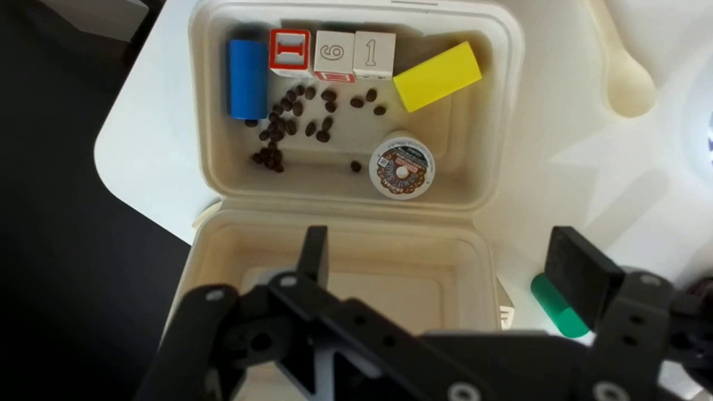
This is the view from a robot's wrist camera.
the blue cylinder at (246, 50) maximum length	0.06 meters
the yellow block at (447, 73) breadth	0.03 meters
width (the blue cylinder at (246, 50))	0.03 meters
range to the blue cylinder at (246, 50)	0.32 meters
true length of the yellow block at (447, 73)	0.06 meters
